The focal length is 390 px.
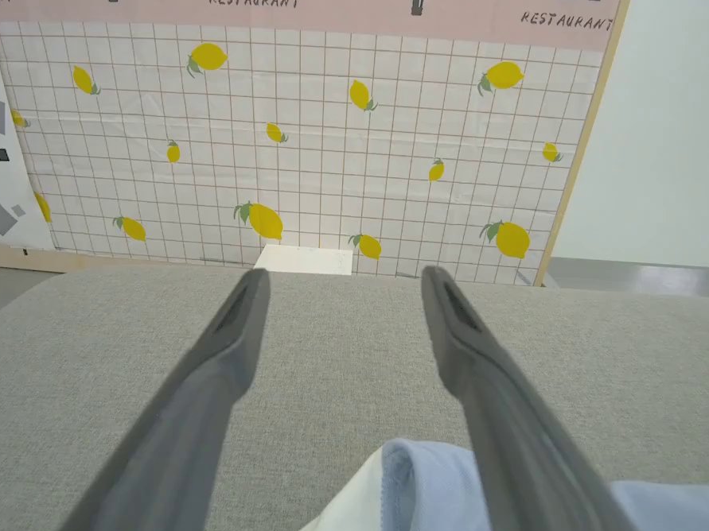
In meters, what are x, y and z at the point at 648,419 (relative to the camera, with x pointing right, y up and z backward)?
(0.204, -0.108, -0.279)

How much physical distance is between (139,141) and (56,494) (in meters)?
0.816

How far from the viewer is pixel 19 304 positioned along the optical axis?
0.366 meters

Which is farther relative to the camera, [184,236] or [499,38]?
[184,236]

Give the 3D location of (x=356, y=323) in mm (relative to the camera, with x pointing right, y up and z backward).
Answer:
(0, -52, -355)

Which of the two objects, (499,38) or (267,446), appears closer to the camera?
(267,446)

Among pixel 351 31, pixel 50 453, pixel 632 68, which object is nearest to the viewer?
pixel 50 453

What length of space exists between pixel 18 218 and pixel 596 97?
1.381 m

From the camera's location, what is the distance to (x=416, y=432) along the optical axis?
25.6cm

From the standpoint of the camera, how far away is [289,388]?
280mm

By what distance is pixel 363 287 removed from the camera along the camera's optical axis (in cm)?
42.4

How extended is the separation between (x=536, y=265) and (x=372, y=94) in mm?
564

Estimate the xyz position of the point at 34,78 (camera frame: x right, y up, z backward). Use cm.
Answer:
(-69.0, 40.5, -75.9)

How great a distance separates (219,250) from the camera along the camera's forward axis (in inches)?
38.20

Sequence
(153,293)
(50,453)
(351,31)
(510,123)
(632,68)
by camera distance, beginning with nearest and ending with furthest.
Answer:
(50,453) < (153,293) < (351,31) < (510,123) < (632,68)

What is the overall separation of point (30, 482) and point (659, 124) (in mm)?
1300

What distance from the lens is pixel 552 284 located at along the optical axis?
103.9cm

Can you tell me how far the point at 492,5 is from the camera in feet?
2.316

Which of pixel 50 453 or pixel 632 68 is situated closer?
pixel 50 453

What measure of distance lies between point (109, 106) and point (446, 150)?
2.412 ft

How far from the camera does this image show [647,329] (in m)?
0.382

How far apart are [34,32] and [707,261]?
5.919ft

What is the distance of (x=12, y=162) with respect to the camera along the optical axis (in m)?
0.852
